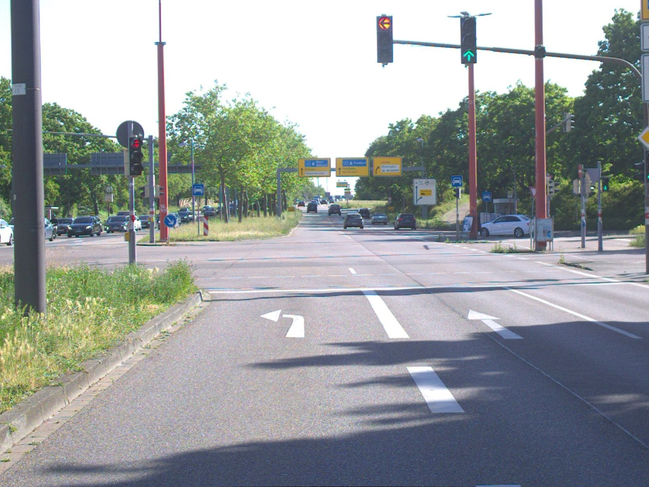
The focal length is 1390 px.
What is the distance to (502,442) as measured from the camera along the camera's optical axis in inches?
363

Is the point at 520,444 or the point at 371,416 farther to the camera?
the point at 371,416

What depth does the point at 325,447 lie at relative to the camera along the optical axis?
912cm

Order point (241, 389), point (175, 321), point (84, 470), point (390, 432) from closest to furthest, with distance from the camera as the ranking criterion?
1. point (84, 470)
2. point (390, 432)
3. point (241, 389)
4. point (175, 321)

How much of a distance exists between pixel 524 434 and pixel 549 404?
154cm

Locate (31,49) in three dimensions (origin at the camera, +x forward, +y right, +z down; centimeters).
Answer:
(1456, -307, -202)

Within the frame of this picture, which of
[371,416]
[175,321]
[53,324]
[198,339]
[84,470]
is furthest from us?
[175,321]

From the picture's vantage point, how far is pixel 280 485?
25.8ft

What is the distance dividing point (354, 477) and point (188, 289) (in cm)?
1305

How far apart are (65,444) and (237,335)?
26.6 ft

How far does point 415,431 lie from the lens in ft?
32.2

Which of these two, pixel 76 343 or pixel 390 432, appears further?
pixel 76 343

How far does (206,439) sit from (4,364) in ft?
5.96

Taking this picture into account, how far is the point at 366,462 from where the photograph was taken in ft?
28.5

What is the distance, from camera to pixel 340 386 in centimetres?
1230

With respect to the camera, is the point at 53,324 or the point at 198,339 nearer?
the point at 53,324

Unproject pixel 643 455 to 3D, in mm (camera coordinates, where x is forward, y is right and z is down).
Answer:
(8888, 2043, 1345)

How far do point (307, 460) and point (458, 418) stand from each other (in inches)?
79.6

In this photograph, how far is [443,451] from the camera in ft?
29.5

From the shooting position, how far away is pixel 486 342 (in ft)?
54.5

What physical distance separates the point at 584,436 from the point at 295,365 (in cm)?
470

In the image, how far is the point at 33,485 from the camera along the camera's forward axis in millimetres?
7813

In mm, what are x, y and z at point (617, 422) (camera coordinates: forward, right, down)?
(10281, 2172, 1317)
